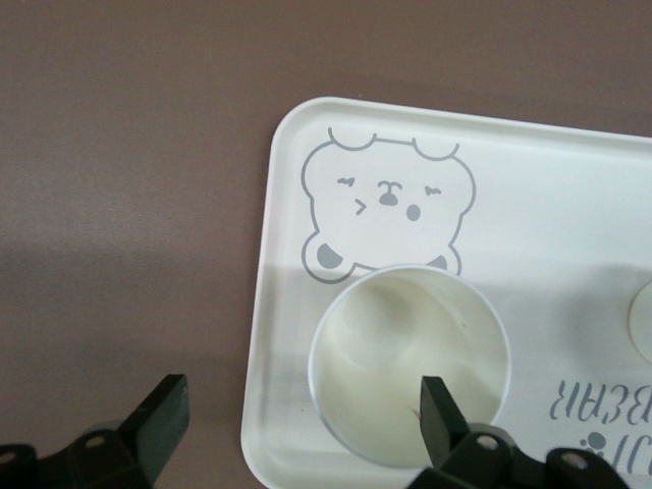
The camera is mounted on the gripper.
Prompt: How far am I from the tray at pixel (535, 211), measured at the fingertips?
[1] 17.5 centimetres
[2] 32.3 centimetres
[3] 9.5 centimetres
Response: [1] 17.5 centimetres

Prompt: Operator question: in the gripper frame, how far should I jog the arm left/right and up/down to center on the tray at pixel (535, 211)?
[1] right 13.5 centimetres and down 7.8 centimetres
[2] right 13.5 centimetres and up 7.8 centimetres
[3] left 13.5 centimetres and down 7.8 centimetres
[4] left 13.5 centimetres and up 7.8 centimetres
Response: [2] right 13.5 centimetres and up 7.8 centimetres

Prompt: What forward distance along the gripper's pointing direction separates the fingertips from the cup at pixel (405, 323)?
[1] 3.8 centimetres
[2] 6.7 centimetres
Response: [2] 6.7 centimetres

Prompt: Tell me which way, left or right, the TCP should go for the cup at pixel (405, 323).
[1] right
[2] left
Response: [1] right

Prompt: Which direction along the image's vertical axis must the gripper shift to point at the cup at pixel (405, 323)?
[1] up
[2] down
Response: [1] up

